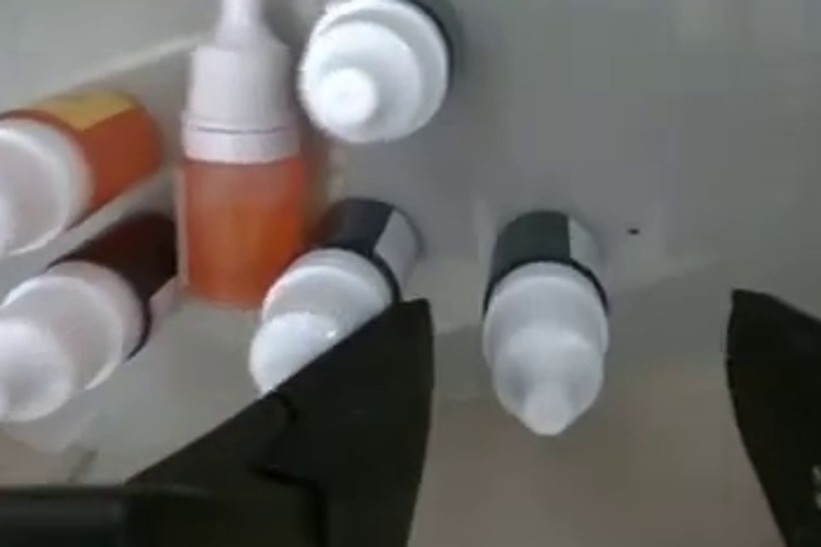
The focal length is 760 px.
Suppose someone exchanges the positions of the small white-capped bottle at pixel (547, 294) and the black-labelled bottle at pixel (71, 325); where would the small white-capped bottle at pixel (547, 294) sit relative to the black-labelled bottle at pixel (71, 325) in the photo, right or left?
left
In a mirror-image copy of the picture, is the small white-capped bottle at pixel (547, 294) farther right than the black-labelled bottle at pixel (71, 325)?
no
